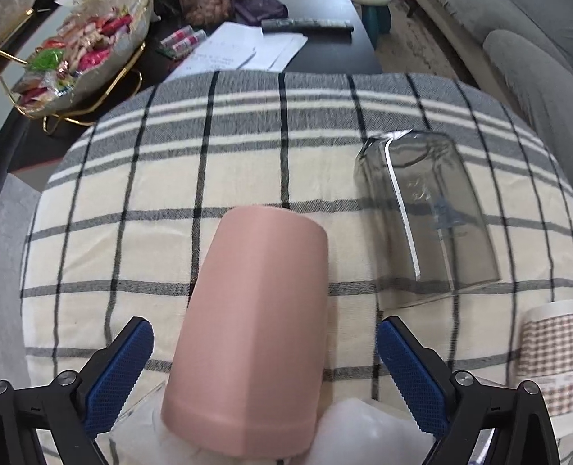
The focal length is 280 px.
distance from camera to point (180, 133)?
Approximately 20.6 cm

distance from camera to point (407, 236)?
Approximately 12.2 cm

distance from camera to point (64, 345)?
Approximately 15.1 cm

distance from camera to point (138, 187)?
Approximately 19.1 cm

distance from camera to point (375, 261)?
Approximately 17.1 cm

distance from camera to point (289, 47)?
Approximately 36.4 cm

